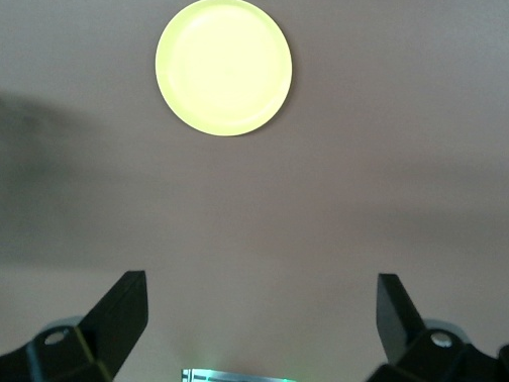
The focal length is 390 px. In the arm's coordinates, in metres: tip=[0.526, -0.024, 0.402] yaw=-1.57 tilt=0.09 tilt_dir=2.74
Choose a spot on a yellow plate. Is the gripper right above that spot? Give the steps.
Yellow plate: at (225, 66)
Where the gripper would land: (291, 128)
Error right in the image ≈ -0.089 m
Error up in the image ≈ 0.088 m
Image right, in the arm's axes = (cos(yaw), sin(yaw)) = (cos(-1.57), sin(-1.57)) = (0.001, -1.000)
Image up, in the arm's axes = (-sin(yaw), cos(yaw)) = (1.000, 0.001)
Move = error right × image right + error up × image up = -0.089 × (0.001, -1.000) + 0.088 × (1.000, 0.001) = (0.088, 0.089) m
Target = tip + move = (0.526, -0.024) + (0.088, 0.089) = (0.614, 0.065) m
Length of the move = √(0.088² + 0.089²) = 0.125 m
Lined up (within 0.02 m)? 0.125 ≥ 0.02, so no
